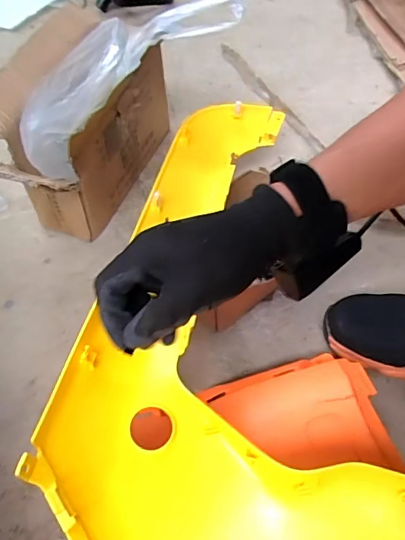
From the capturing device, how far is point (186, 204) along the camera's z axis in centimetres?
58.5

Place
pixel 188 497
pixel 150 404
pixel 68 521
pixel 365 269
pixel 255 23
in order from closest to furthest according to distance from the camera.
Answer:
pixel 68 521
pixel 188 497
pixel 150 404
pixel 365 269
pixel 255 23

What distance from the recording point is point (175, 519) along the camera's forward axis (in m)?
0.36

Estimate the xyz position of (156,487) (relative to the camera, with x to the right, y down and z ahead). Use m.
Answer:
(-0.041, 0.193, 0.371)

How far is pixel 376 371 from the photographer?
21.02 inches

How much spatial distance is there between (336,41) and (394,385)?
0.76 m

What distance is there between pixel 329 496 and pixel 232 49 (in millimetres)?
837

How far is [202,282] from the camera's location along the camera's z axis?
0.28 metres

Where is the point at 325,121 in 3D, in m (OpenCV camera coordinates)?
(0.232, -0.279, 0.821)

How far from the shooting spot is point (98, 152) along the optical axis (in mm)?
580

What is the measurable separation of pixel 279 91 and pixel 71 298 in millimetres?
561

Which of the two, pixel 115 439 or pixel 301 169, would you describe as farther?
pixel 115 439

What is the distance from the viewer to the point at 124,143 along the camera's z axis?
651 mm

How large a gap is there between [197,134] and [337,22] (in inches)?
22.49

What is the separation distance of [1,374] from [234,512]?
1.217 feet

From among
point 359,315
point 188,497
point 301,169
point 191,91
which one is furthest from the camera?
point 191,91

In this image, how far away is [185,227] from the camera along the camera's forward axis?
0.30m

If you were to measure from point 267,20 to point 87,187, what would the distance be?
682mm

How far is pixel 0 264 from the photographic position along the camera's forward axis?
670mm

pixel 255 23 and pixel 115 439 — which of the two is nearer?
pixel 115 439

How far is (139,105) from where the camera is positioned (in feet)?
2.09

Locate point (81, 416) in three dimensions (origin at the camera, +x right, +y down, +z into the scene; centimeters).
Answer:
(-11.2, 13.5, 38.7)

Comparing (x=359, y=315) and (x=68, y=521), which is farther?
(x=359, y=315)
